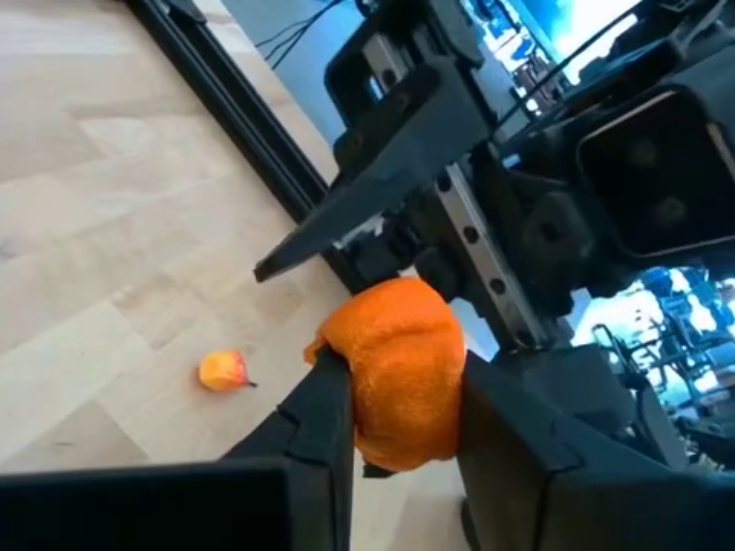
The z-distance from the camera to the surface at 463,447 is 3.7 inches.
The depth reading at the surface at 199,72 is 19.6 inches.
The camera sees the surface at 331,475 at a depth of 2.5 inches.
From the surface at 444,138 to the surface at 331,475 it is 4.4 inches.
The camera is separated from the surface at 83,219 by 13.1 inches.
